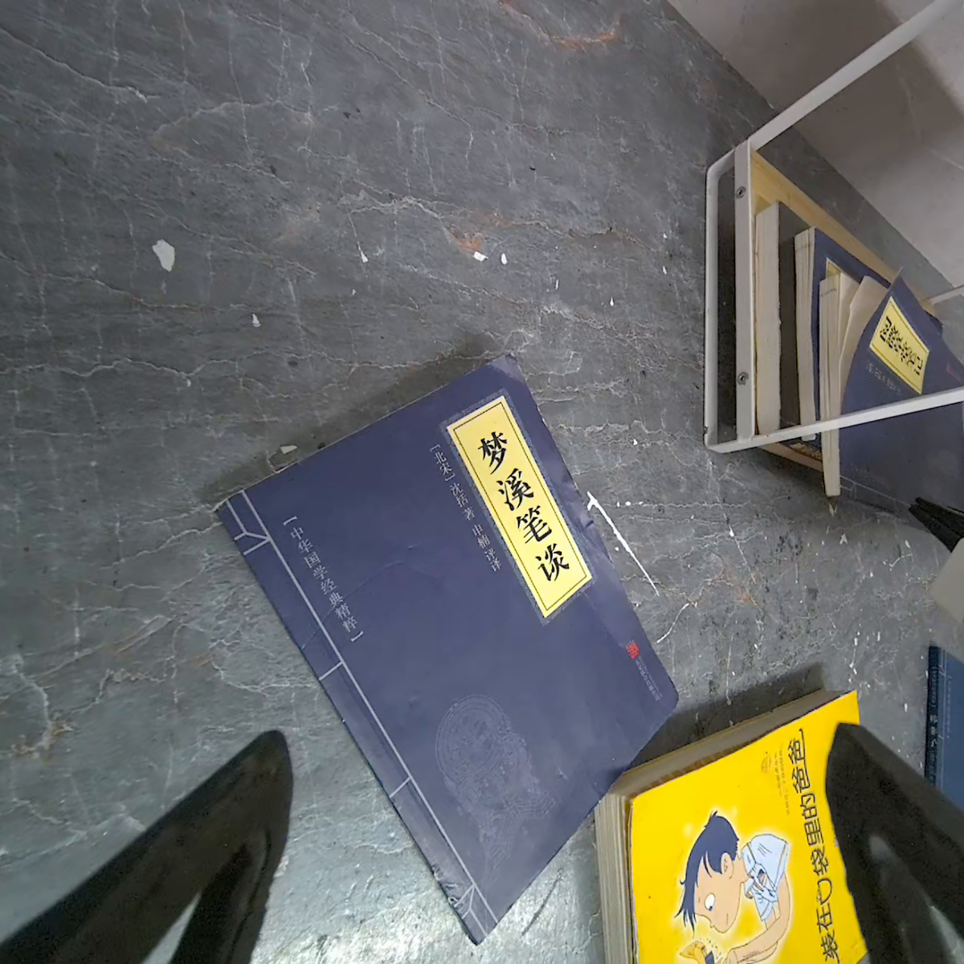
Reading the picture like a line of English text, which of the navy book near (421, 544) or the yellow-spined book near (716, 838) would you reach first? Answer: the navy book
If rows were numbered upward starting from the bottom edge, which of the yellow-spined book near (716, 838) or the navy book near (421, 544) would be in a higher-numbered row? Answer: the navy book
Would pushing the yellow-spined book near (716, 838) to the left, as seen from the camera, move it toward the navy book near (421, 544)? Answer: yes
